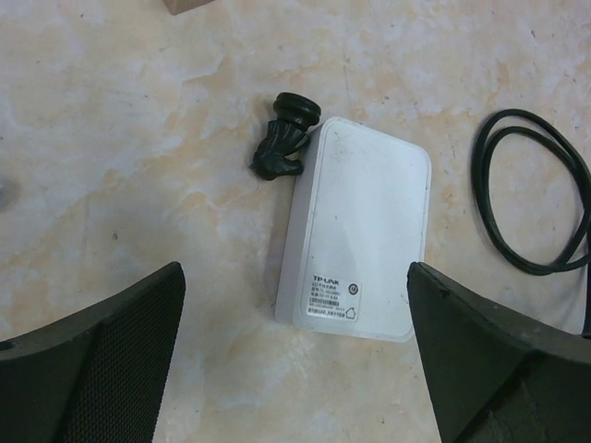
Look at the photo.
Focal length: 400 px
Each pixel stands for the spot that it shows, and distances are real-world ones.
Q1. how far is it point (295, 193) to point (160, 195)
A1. Approximately 6.5 cm

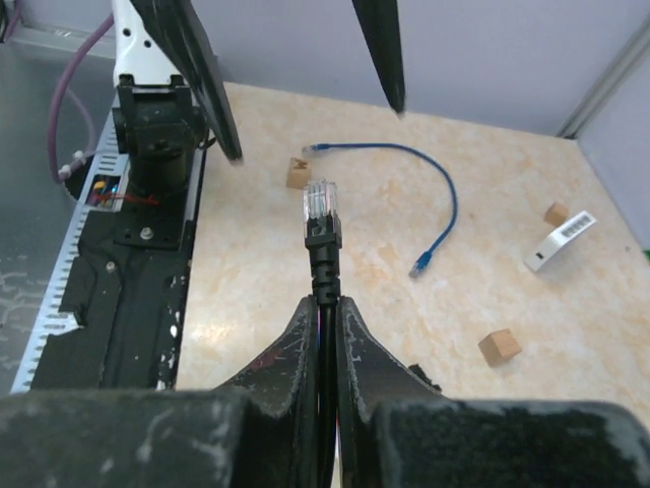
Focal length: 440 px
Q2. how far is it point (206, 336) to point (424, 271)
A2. Approximately 28.3 cm

